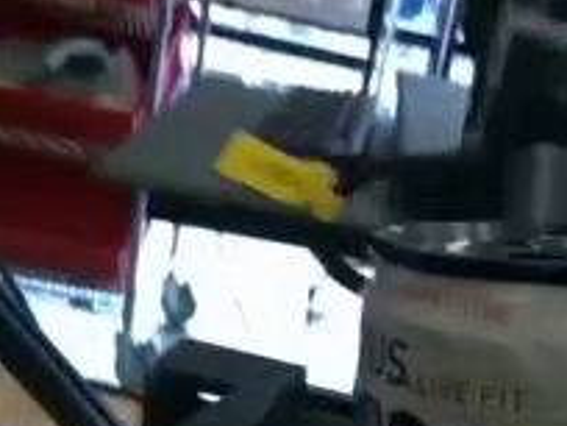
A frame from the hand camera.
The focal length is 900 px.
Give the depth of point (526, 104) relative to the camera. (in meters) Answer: 0.238
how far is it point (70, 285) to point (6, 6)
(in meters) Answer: 0.675
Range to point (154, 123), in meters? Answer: 1.253
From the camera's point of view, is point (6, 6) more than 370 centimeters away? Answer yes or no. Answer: no
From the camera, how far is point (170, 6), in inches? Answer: 89.9
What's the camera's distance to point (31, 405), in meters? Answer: 0.674
